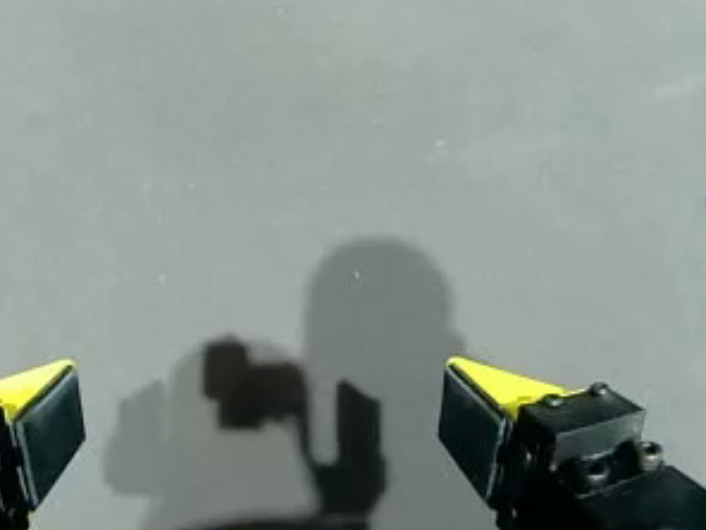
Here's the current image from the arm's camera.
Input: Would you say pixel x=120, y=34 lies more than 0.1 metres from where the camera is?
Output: Yep.
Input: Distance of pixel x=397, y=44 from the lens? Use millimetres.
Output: The depth is 283 millimetres.
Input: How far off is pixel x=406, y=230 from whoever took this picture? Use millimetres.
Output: Looks like 264 millimetres.
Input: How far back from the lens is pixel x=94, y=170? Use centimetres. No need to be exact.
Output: I'd say 25 centimetres.
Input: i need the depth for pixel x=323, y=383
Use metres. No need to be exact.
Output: Close to 0.25 metres.
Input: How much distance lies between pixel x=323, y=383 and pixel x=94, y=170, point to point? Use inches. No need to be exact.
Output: Estimated: 7 inches.
